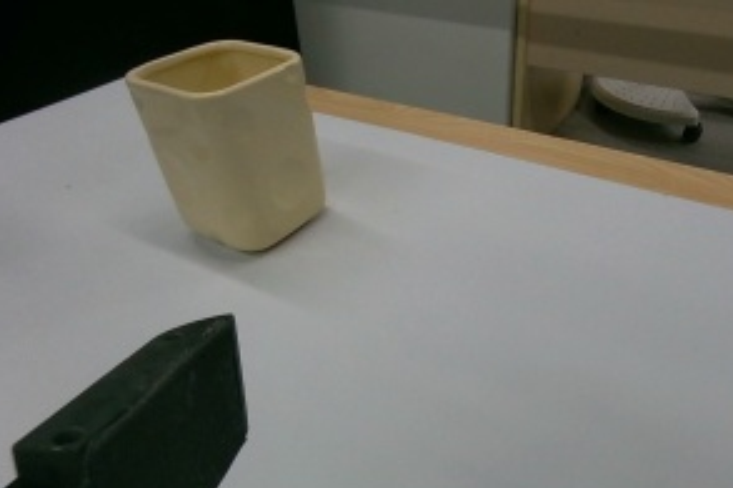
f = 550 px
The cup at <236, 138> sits 30 cm from the camera.
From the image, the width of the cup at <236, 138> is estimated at 10 cm.
